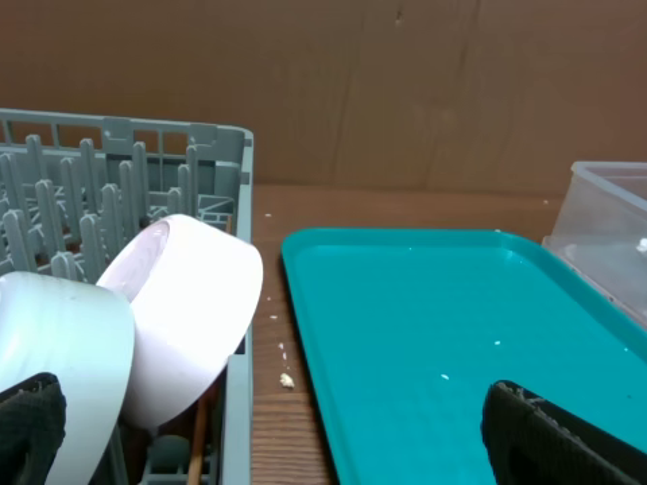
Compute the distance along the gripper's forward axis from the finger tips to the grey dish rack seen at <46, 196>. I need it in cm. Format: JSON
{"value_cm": 26.1}
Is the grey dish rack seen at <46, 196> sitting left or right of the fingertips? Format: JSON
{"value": "left"}
